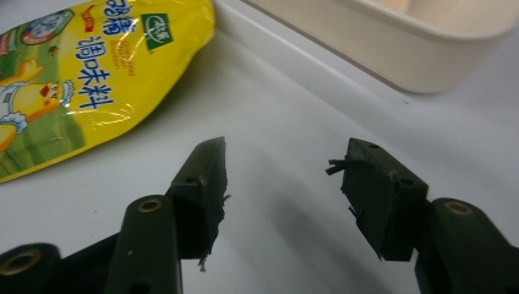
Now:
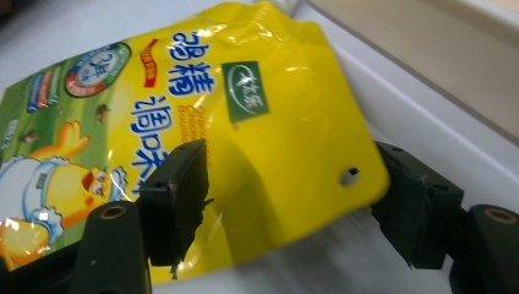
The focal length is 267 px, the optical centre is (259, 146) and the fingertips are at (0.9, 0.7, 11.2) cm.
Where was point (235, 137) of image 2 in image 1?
[151, 58]
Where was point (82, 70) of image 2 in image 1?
[35, 28]
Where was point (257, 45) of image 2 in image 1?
[166, 4]
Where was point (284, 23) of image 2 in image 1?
out of view
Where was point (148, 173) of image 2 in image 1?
[90, 82]
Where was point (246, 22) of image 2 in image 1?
out of view
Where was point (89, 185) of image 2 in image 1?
[46, 93]
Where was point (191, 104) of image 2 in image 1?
[119, 39]
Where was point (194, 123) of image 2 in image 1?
[121, 51]
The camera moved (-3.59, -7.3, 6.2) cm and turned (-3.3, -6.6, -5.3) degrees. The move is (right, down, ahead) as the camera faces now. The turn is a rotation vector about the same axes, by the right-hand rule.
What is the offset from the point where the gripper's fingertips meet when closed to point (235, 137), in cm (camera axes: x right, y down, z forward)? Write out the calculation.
Match in image 1: (151, 58)
Lens distortion: small
Without the rotation = (151, 58) rotated by (3.3, 6.6, 5.3) degrees = (192, 36)
Shift in y = 36 − 137 = -101 px
Pixels from centre = 36 − 146 = -110 px
Depth = (focal length × move down − pixels from centre × move ahead) ÷ shift = (267 × (-7.3) − (-110) × 6.2) ÷ (-101) = (-1949.1 − (-682)) ÷ (-101) = -1267.1 ÷ (-101) = 12.5 cm
Right of the camera = (x − centre x) × depth ÷ focal length = (235 − 259) × 12.5 ÷ 267 = -1.1 cm
Down from the camera = (y − centre y) × depth ÷ focal length = (137 − 146) × 12.5 ÷ 267 = -0.4 cm
Offset = (right, down, depth) − fingertips = (-1.1, -0.4, 12.5) − (0.9, 0.7, 11.2) = (-2.0, -1.1, 1.3) cm
Between the fingers? no
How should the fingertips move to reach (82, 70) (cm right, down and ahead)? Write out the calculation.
Match in image 1: (35, 28)
Lens distortion: small
Without the rotation = (35, 28) rotated by (3.3, 6.6, 5.3) degrees = (89, 2)
Shift in y = 2 − 70 = -68 px
Pixels from centre = 2 − 146 = -144 px
Depth = (focal length × move down − pixels from centre × move ahead) ÷ shift = (267 × (-7.3) − (-144) × 6.2) ÷ (-68) = (-1949.1 − (-892.8)) ÷ (-68) = -1056.3 ÷ (-68) = 15.5 cm
Right of the camera = (x − centre x) × depth ÷ focal length = (82 − 259) × 15.5 ÷ 267 = -10.3 cm
Down from the camera = (y − centre y) × depth ÷ focal length = (70 − 146) × 15.5 ÷ 267 = -4.4 cm
Offset = (right, down, depth) − fingertips = (-10.3, -4.4, 15.5) − (0.9, 0.7, 11.2) = (-11.2, -5.1, 4.3) cm
Between the fingers? no
